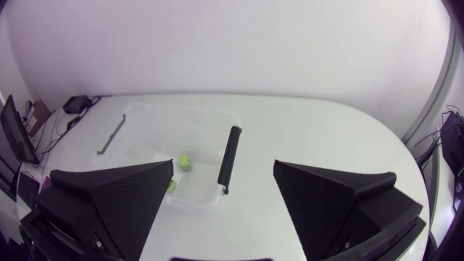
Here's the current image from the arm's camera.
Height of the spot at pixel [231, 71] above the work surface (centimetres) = 10
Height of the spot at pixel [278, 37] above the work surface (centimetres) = 23
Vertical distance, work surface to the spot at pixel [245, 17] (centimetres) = 30
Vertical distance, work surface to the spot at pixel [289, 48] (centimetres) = 20
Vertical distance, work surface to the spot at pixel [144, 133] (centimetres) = 9
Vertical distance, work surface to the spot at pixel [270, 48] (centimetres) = 19
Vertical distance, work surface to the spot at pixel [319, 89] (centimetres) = 4
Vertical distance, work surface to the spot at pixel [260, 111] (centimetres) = 0
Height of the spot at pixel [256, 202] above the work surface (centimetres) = 0
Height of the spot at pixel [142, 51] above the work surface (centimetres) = 21
